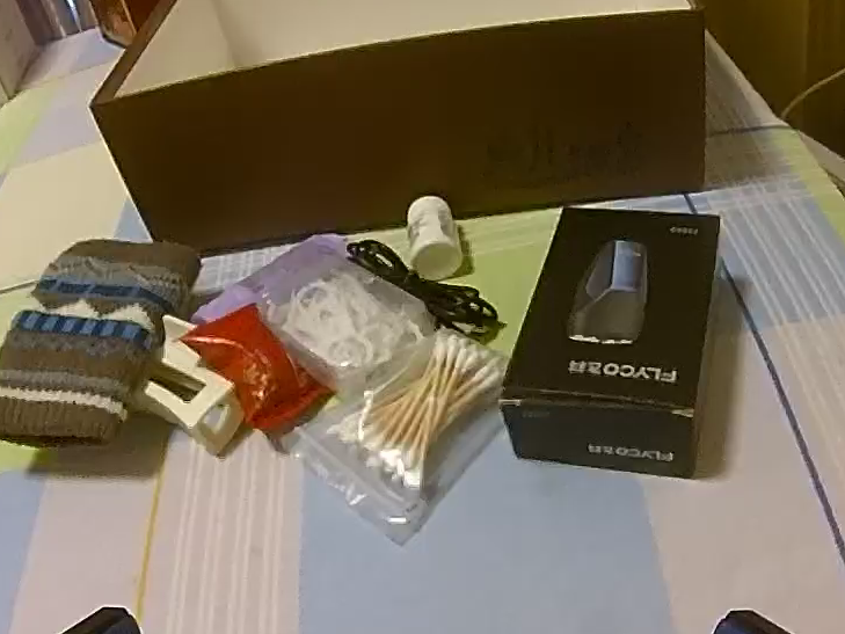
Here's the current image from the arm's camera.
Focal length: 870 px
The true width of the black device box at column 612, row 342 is 7.7 centimeters.
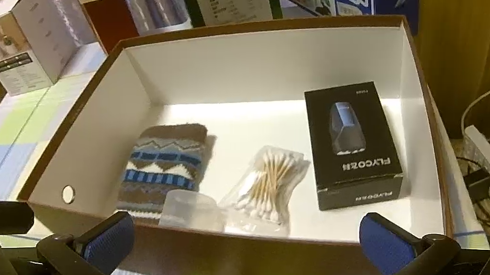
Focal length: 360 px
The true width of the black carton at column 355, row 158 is 7.7 centimeters.
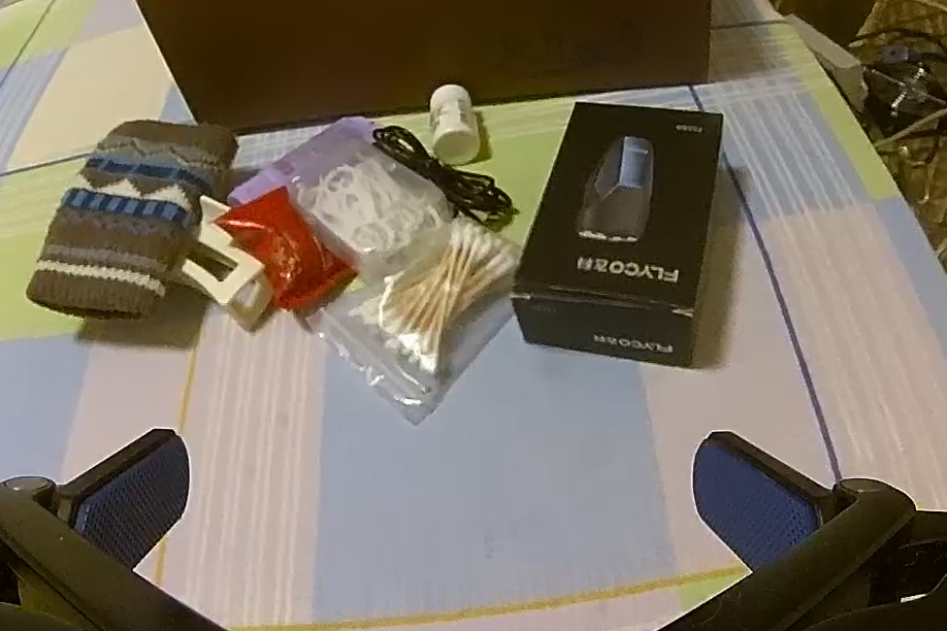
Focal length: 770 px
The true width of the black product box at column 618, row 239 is 7.7 centimeters.
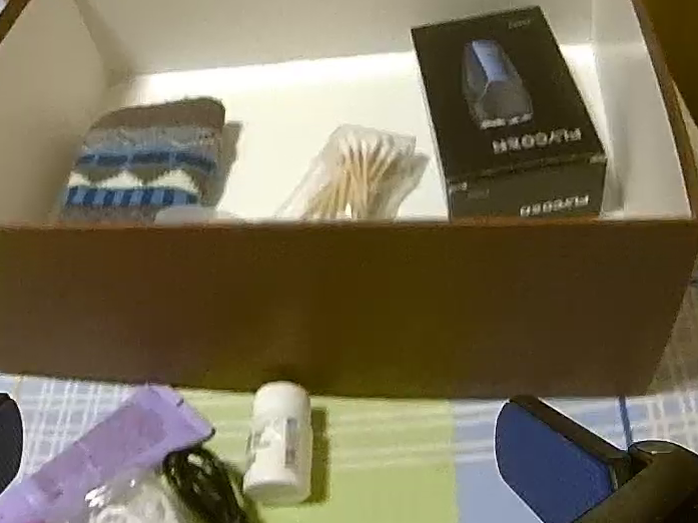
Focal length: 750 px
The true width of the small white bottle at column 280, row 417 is 2.6 centimeters.
